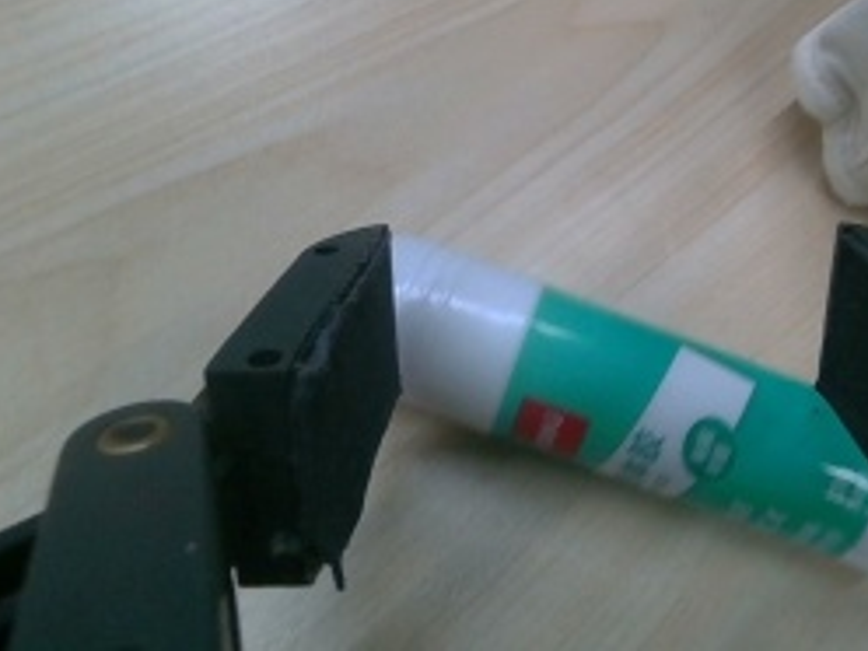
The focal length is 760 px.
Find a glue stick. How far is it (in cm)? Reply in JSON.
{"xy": [540, 369], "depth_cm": 11.6}
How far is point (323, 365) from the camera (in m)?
0.07
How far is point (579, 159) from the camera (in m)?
0.17
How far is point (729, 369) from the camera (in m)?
0.12
